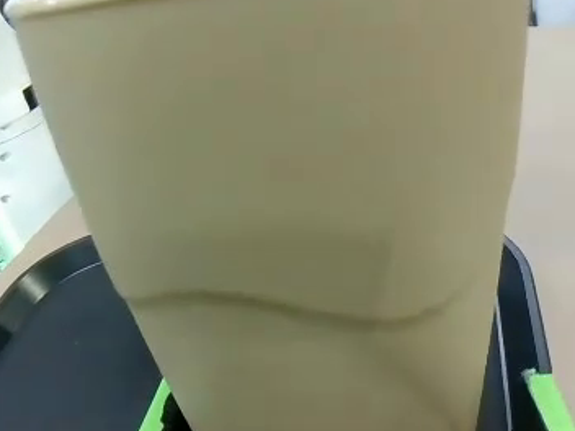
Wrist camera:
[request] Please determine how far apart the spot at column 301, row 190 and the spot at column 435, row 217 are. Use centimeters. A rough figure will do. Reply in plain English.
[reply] The estimated distance from the spot at column 435, row 217 to the spot at column 301, row 190 is 2cm.
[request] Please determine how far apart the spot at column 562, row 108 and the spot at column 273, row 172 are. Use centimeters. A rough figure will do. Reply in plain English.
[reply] The estimated distance from the spot at column 273, row 172 to the spot at column 562, row 108 is 40cm.
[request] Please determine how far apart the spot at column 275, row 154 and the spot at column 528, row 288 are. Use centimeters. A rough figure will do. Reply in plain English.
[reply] The estimated distance from the spot at column 528, row 288 to the spot at column 275, row 154 is 18cm.
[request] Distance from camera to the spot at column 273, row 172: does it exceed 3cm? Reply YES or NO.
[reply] YES
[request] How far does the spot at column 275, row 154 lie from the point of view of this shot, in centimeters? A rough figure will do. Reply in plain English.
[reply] In this image, the depth of the spot at column 275, row 154 is roughly 6cm.
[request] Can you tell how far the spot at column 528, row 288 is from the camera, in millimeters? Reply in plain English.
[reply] Relative to the camera, the spot at column 528, row 288 sits at a depth of 218mm.
